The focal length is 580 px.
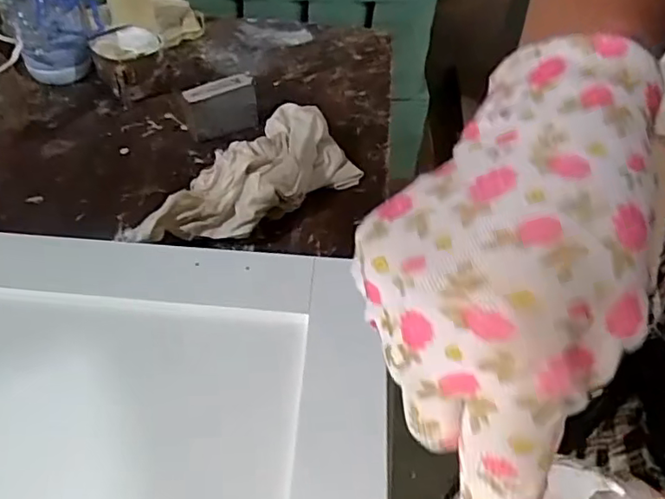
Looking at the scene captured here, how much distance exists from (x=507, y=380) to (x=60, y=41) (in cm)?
59.0

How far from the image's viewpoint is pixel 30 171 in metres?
0.515

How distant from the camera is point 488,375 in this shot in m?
0.145

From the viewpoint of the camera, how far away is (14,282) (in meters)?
0.336

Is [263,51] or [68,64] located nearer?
[68,64]

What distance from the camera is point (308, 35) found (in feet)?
2.374

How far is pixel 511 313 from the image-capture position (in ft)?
0.451

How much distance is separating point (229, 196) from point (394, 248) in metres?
0.308

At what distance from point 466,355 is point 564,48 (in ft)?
0.348

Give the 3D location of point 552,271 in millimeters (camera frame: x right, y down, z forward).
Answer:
(52, 5, 140)

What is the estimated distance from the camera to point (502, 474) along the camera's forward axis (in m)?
0.149

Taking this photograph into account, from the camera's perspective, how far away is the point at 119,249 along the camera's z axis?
1.173 ft

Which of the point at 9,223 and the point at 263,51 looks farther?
the point at 263,51

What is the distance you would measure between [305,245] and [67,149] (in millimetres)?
255

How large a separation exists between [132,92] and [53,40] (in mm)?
91

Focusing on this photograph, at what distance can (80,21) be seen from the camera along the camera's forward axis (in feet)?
1.917

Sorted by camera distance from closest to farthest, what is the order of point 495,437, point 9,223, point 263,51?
1. point 495,437
2. point 9,223
3. point 263,51

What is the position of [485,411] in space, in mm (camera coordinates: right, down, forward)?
(39, 41, 148)

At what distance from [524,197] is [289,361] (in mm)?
190

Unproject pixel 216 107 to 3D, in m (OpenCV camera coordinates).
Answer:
(-0.110, -0.135, 0.549)

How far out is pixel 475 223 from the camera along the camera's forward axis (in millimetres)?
155

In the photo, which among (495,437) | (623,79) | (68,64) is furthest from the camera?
(68,64)

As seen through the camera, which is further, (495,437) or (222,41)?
(222,41)
